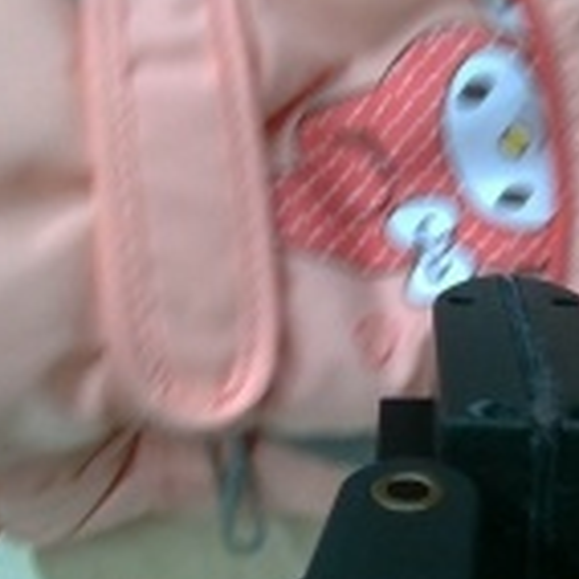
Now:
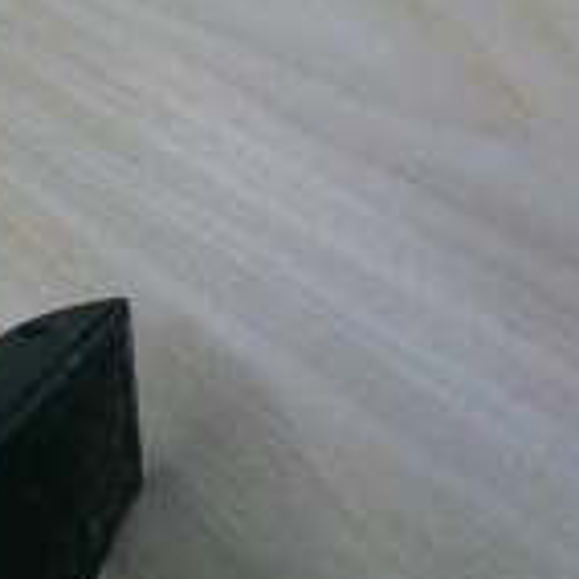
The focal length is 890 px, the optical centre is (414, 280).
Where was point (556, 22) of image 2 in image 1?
out of view
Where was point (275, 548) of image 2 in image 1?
out of view
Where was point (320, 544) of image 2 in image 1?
out of view
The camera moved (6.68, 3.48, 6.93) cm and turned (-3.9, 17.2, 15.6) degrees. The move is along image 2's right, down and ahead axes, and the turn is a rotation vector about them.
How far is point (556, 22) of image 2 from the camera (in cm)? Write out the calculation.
Same point in image 1: out of view, so can't triangulate
Estimated depth ≈ 13.6 cm
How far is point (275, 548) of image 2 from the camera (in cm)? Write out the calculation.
Same point in image 1: out of view, so can't triangulate
Estimated depth ≈ 9.9 cm
